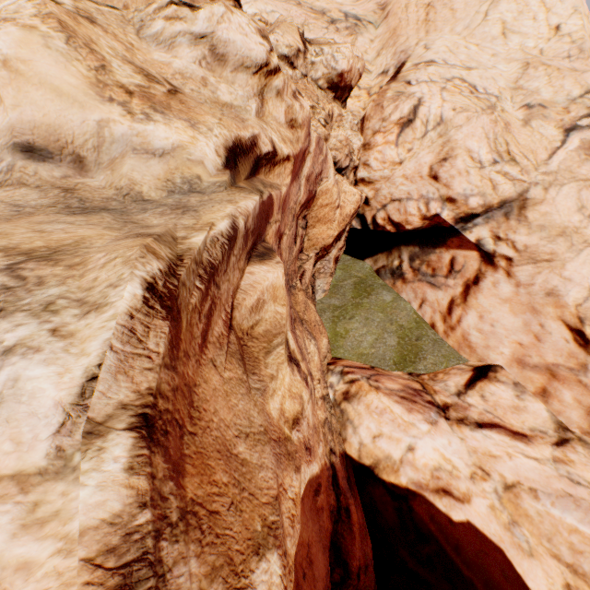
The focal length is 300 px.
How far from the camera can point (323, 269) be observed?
49.0 feet

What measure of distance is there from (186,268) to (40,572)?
1.81 m

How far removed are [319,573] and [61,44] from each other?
756 centimetres

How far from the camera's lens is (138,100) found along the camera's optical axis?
13.7 feet

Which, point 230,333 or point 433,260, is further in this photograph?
point 433,260

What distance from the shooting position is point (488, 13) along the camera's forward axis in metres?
15.4

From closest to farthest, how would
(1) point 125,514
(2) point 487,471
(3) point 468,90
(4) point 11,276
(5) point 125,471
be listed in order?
(1) point 125,514 < (5) point 125,471 < (4) point 11,276 < (2) point 487,471 < (3) point 468,90

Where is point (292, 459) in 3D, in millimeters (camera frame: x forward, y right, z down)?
(3916, -31, 2184)

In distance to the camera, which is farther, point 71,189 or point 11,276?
point 71,189

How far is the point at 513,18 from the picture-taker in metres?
15.0

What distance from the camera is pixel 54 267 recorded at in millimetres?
1895

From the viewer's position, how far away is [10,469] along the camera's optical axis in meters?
1.31

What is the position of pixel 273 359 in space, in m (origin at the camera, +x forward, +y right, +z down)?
(4.68, -0.34, 1.03)

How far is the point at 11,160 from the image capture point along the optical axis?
143 inches

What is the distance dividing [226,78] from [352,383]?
9.35m

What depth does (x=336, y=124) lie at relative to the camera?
1359cm

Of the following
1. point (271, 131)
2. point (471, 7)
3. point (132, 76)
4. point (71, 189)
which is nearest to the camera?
point (71, 189)

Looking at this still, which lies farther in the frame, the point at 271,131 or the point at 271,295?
the point at 271,131

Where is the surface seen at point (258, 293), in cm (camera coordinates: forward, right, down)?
(443, -55, -2)

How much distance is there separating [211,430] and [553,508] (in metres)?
10.8

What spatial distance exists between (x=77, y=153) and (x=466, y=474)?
11.7 metres

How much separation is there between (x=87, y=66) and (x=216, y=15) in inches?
111

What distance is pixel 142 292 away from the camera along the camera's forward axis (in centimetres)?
195
